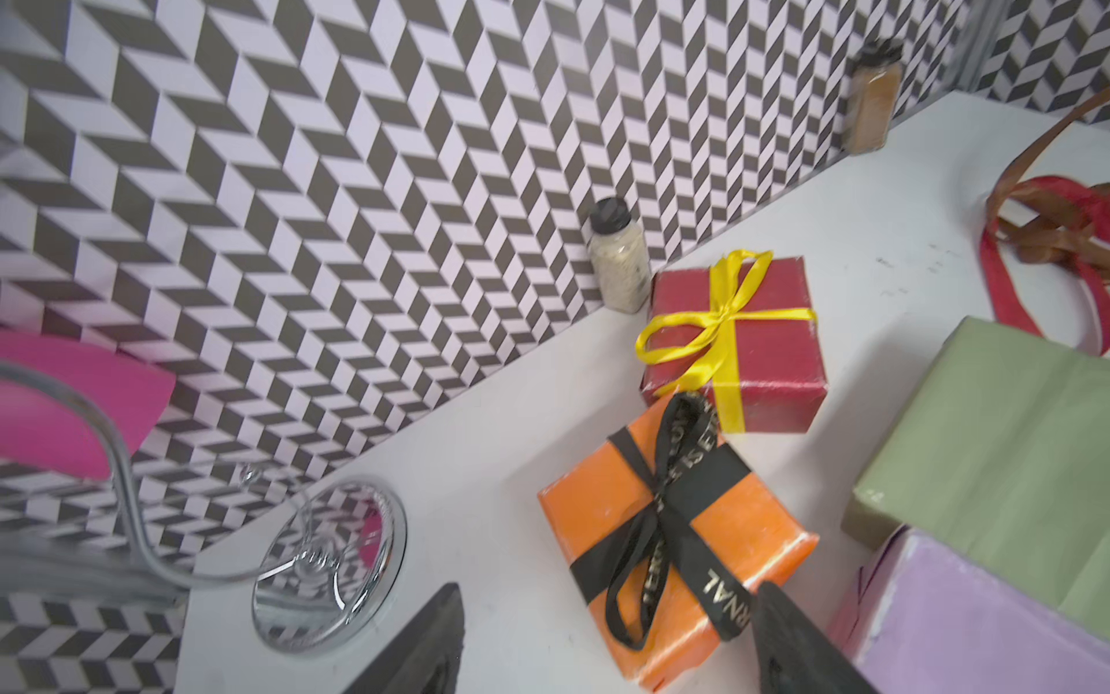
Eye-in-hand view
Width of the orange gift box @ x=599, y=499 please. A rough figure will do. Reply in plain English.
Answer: The estimated width of the orange gift box @ x=599, y=499 is 13 cm.
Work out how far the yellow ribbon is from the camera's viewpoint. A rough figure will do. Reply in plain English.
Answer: The estimated depth of the yellow ribbon from the camera is 30 cm.
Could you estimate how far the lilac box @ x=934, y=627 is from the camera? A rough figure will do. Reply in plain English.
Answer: Measured from the camera, the lilac box @ x=934, y=627 is 19 cm away.
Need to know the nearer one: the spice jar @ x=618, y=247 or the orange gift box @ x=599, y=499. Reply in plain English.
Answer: For the spice jar @ x=618, y=247 versus the orange gift box @ x=599, y=499, closer to the camera is the orange gift box.
